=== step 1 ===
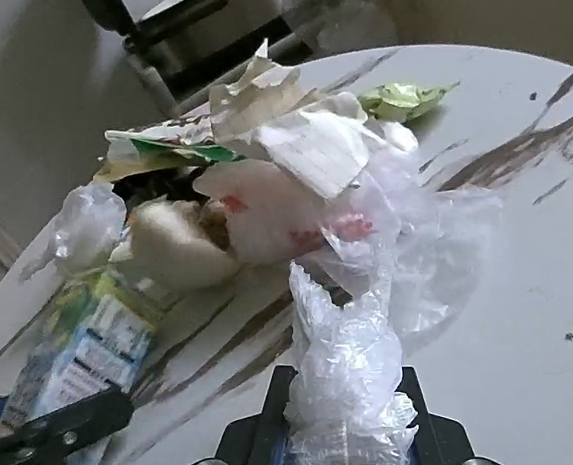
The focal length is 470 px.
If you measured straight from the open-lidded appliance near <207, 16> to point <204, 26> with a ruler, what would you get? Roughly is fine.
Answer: 0.02 m
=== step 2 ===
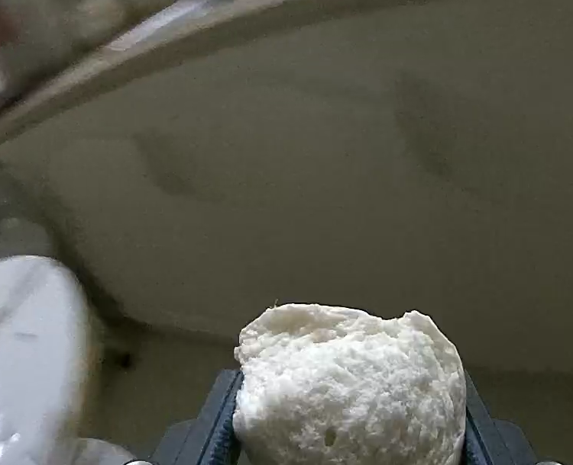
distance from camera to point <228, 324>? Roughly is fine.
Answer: 1.09 m
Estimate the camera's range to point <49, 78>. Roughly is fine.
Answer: 1.24 m
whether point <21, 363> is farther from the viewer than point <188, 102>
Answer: no
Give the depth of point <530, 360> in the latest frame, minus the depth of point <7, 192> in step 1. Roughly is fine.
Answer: -0.29 m
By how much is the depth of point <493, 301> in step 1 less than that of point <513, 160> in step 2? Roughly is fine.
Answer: 0.34 m
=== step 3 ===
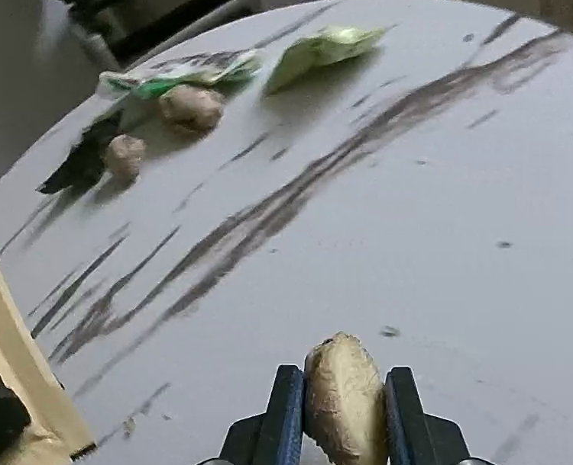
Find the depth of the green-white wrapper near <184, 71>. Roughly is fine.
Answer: 0.31 m
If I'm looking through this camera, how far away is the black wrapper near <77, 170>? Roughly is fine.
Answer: 0.31 m
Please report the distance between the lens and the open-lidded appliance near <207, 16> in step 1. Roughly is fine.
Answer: 0.80 m
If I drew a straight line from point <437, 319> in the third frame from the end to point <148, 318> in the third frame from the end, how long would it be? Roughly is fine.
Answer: 0.15 m
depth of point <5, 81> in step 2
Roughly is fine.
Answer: 1.15 m
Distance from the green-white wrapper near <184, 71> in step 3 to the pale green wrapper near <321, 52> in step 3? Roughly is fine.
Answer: 0.10 m
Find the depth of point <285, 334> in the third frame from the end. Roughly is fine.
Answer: 0.20 m
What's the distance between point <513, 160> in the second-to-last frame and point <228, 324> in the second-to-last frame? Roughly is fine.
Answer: 0.77 m
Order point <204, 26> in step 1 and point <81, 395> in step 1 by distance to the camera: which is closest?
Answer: point <81, 395> in step 1
